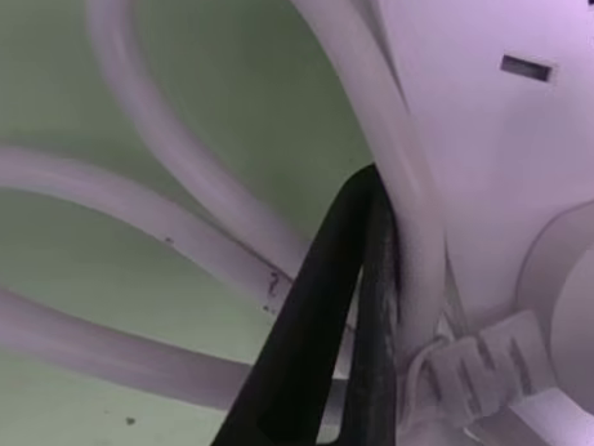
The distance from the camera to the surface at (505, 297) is 5.2 inches.
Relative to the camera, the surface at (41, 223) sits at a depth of 6.3 inches.
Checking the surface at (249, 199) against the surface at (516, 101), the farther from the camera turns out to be the surface at (249, 199).
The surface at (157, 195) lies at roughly 6.0 inches from the camera.
